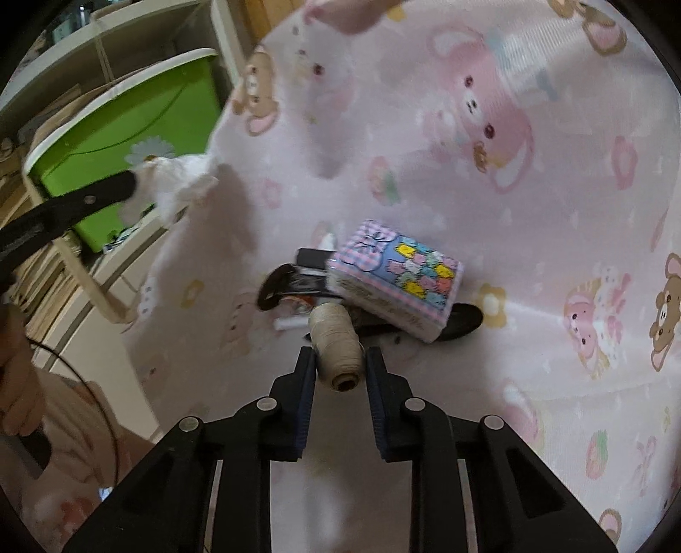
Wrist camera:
In this image, the depth of point (201, 142) is roughly 17.0 inches.
Point (187, 146) lies at roughly 16.1 inches from the camera.
Looking through the camera, point (526, 283) is about 5.4 inches away.
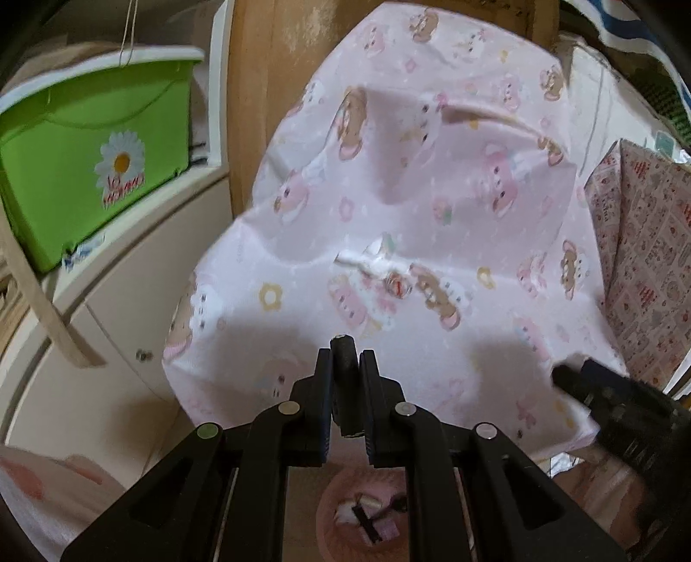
In this image, the depth of point (444, 376) is roughly 8.0 inches.
Point (407, 136) lies at roughly 9.3 inches from the camera.
Looking through the camera, point (411, 124) is about 8.9 inches away.
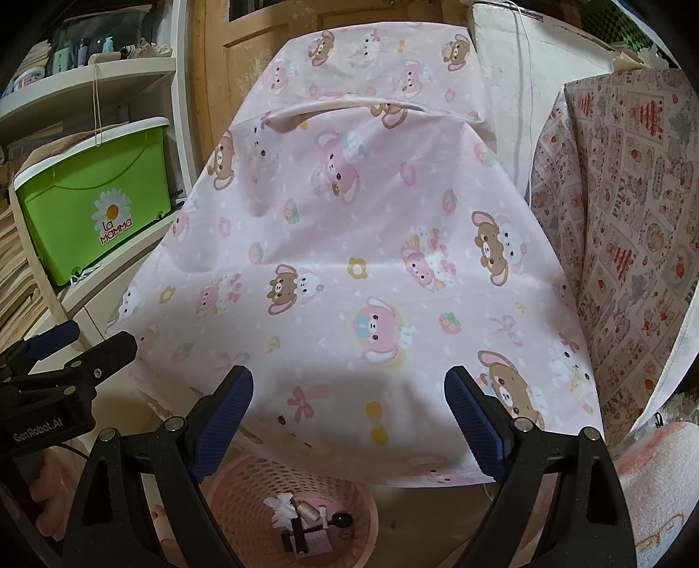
In this image, the depth of point (438, 266) is roughly 12.6 inches.
Point (336, 324) lies at roughly 10.0 inches from the camera.
Looking through the camera, point (388, 166) is about 10.6 inches away.
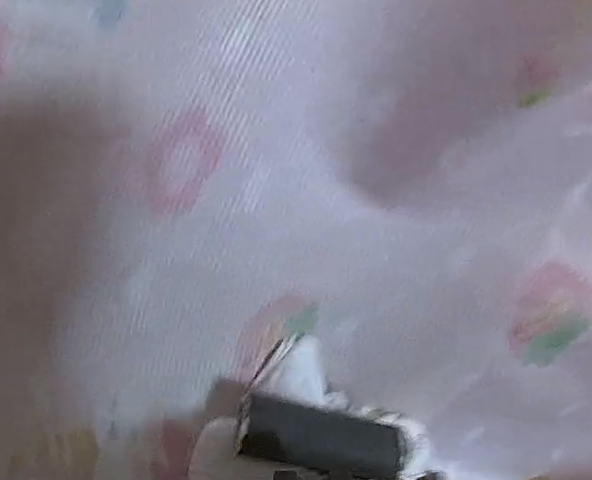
In this image, the depth of point (168, 385) is roughly 5.9 inches.
Point (38, 220) lies at roughly 4.5 inches from the camera.
Looking through the camera, point (190, 269) is about 5.8 inches away.
